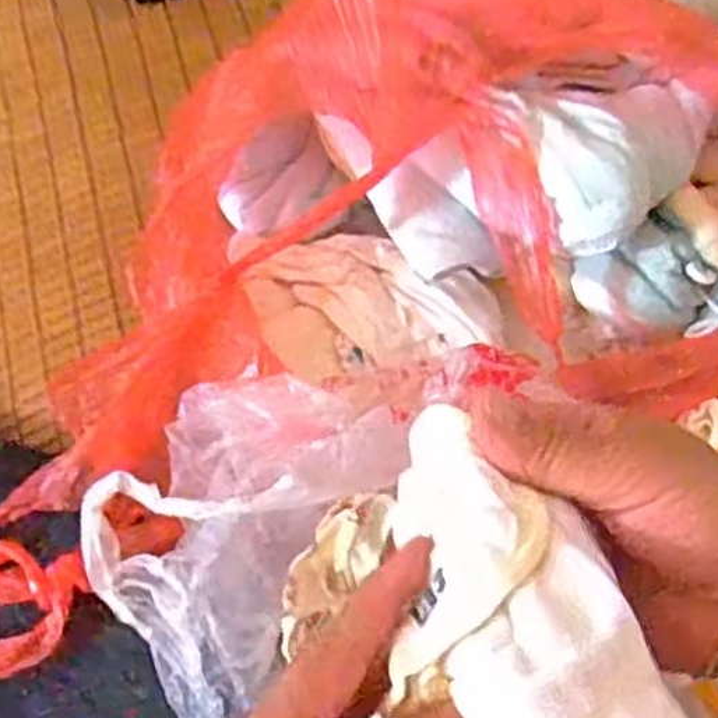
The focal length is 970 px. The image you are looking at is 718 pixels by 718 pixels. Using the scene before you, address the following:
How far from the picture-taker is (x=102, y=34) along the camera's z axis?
89.4cm

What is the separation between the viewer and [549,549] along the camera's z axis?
280mm

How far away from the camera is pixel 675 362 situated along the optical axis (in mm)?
540

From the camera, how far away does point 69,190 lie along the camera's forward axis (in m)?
0.813

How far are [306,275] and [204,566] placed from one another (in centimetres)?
23.9

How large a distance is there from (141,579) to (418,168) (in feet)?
0.910

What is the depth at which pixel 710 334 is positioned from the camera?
21.07 inches

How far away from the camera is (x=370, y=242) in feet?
2.010

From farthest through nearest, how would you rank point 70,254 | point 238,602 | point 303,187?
1. point 70,254
2. point 303,187
3. point 238,602

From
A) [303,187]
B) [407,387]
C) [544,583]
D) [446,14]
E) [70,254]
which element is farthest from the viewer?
[70,254]

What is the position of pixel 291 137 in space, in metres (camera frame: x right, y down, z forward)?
(-0.041, -0.136, 0.612)

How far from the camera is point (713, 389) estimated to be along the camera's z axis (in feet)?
1.747

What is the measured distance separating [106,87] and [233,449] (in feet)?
1.639

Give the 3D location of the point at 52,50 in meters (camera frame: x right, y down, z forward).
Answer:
(-0.271, -0.273, 0.903)

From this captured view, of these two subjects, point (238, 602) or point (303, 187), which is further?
point (303, 187)

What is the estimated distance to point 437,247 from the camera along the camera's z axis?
564 mm

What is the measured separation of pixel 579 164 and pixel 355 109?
13.1 centimetres

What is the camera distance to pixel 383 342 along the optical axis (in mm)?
581

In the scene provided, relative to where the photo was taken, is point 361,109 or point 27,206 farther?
point 27,206

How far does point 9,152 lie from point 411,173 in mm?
448

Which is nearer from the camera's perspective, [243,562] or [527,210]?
[243,562]

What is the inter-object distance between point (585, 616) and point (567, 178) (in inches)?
12.05

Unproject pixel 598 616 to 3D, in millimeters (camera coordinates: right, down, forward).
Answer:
(66, 71, 259)
